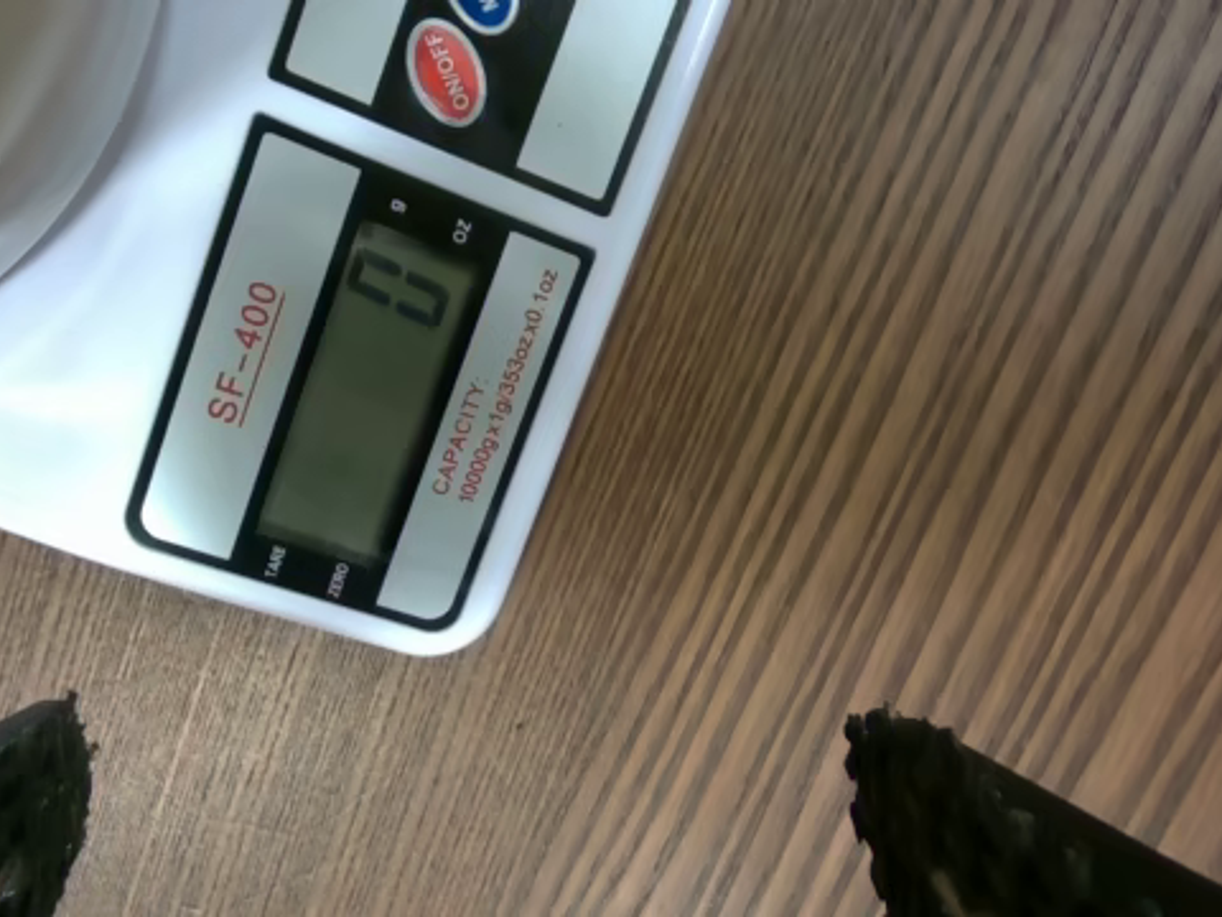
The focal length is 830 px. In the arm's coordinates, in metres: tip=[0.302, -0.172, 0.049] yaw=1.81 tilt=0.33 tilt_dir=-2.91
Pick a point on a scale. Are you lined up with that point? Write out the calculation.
Scale: pixel (248, 398)
Where the gripper would land: (485, 627)
Gap right in the image ≈ -0.037 m
Gap up in the image ≈ 0.038 m
Image right, in the arm's axes = (cos(yaw), sin(yaw)) = (cos(1.81), sin(1.81)) = (-0.237, 0.972)
Image up, in the arm's axes = (-sin(yaw), cos(yaw)) = (-0.972, -0.237)
Move = gap right × image right + gap up × image up = -0.037 × (-0.237, 0.972) + 0.038 × (-0.972, -0.237) = (-0.028, -0.045) m
New position = tip + move = (0.302, -0.172) + (-0.028, -0.045) = (0.274, -0.217) m
Distance to move = √((-0.028)² + (-0.045)²) = 0.053 m
Lined up (within 0.02 m)? 0.053 ≥ 0.02, so no
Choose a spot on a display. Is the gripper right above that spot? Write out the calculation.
Display: pixel (362, 421)
Where the gripper would land: (485, 627)
Gap right in the image ≈ -0.019 m
Gap up in the image ≈ 0.035 m
Image right, in the arm's axes = (cos(yaw), sin(yaw)) = (cos(1.81), sin(1.81)) = (-0.237, 0.972)
Image up, in the arm's axes = (-sin(yaw), cos(yaw)) = (-0.972, -0.237)
Move = gap right × image right + gap up × image up = -0.019 × (-0.237, 0.972) + 0.035 × (-0.972, -0.237) = (-0.030, -0.027) m
New position = tip + move = (0.302, -0.172) + (-0.030, -0.027) = (0.272, -0.199) m
Distance to move = √((-0.030)² + (-0.027)²) = 0.040 m
Lined up (within 0.02 m)? 0.040 ≥ 0.02, so no
